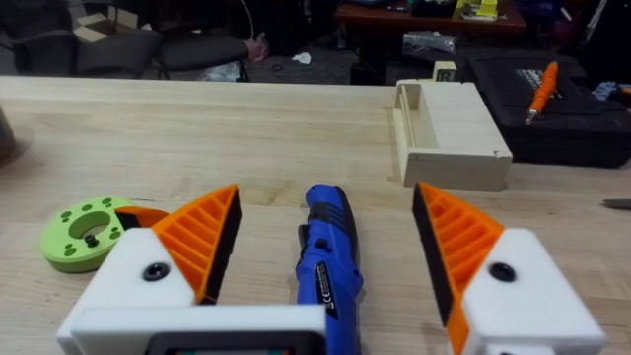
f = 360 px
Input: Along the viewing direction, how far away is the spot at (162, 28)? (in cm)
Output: ~230.3 cm
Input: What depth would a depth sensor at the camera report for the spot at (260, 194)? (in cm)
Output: ~42.4 cm
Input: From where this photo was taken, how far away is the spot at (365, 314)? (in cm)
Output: ~30.6 cm
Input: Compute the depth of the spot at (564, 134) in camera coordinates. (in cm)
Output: ~42.7 cm
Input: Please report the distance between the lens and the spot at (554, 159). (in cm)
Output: ~45.4 cm
